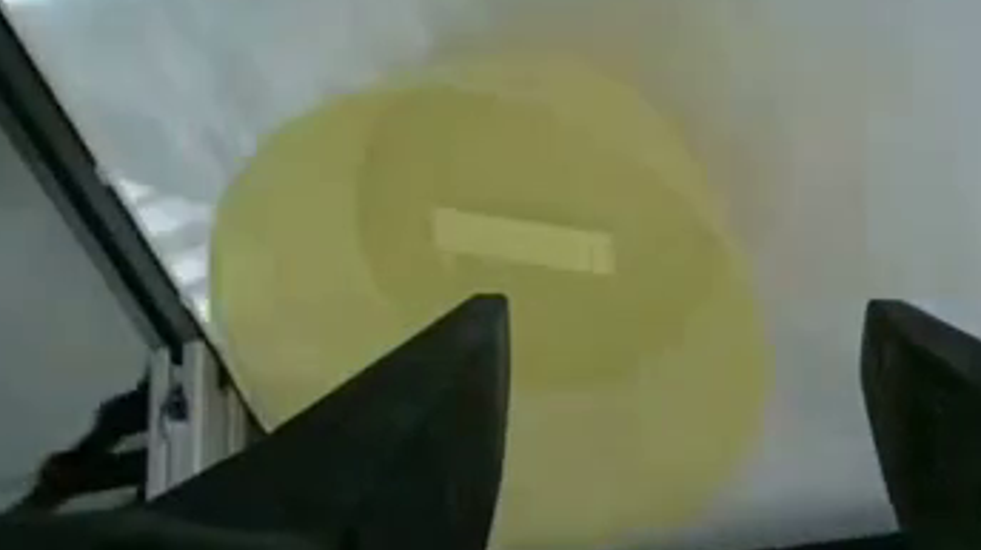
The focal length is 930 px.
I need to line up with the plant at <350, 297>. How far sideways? The camera can't see the plant from here.
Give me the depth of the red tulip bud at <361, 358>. The camera can't see the red tulip bud from here.
Find a yellow bowl and give the pixel. <546, 175>
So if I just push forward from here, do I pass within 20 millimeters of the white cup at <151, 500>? No white cup in view, so I can't say.
